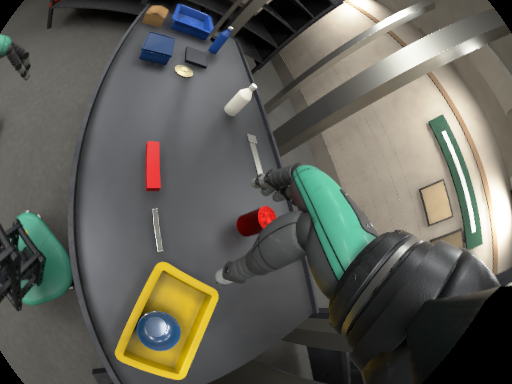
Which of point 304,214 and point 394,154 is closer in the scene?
point 304,214

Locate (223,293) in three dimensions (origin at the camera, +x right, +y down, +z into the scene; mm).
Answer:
(-112, 349, 550)

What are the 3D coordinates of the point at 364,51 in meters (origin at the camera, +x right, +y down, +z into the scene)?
(2.178, -2.820, 2.401)

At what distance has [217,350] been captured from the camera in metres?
0.441

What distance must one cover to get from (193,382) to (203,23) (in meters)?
2.319

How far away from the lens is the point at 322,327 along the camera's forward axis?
89.8 centimetres

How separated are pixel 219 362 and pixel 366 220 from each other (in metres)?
0.690

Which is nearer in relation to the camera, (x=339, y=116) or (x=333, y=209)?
(x=333, y=209)

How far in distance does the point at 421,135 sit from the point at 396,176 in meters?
0.831

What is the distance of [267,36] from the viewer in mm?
2423

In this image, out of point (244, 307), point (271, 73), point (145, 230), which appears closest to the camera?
point (145, 230)

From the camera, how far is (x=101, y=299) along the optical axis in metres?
0.298

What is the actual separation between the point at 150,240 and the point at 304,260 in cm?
71.4

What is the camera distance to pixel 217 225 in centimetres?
63.5

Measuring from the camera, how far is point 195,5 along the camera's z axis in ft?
7.239

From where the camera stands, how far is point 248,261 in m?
0.120

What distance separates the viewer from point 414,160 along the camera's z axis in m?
2.060

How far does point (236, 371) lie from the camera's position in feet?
2.861

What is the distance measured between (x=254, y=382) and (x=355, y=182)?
122.51 inches

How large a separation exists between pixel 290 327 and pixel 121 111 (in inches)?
45.37

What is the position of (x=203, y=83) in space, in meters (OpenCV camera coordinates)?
(-0.286, -0.592, 0.840)

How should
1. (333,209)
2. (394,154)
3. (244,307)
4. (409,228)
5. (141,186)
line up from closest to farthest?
(333,209) → (141,186) → (244,307) → (409,228) → (394,154)

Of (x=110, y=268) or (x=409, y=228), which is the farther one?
(x=409, y=228)
